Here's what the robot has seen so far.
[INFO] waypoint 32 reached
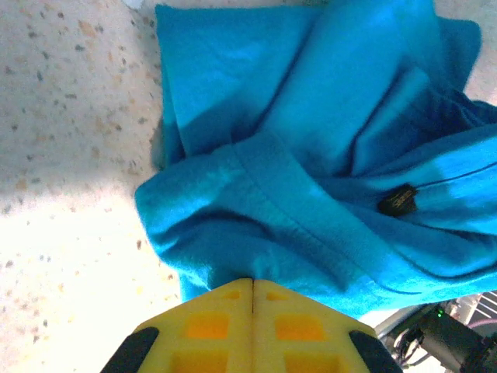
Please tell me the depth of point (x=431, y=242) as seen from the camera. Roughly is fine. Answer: 0.13 m.
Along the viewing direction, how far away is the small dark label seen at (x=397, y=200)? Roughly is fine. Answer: 0.14 m.
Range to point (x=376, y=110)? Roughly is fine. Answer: 0.14 m.
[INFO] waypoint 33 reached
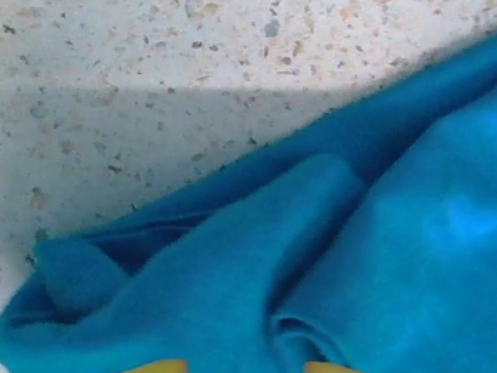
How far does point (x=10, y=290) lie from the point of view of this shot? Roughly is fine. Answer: 0.15 m.
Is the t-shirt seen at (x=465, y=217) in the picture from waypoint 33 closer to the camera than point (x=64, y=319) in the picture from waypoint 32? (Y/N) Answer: N.
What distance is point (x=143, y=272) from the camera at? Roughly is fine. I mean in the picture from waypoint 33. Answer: 0.14 m.
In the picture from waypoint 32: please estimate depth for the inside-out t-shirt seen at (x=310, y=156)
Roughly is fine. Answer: 0.13 m.
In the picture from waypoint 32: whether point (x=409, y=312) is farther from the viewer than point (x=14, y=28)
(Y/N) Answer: Y.
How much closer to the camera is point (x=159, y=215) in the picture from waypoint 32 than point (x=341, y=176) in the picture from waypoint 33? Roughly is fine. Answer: 0.05 m.
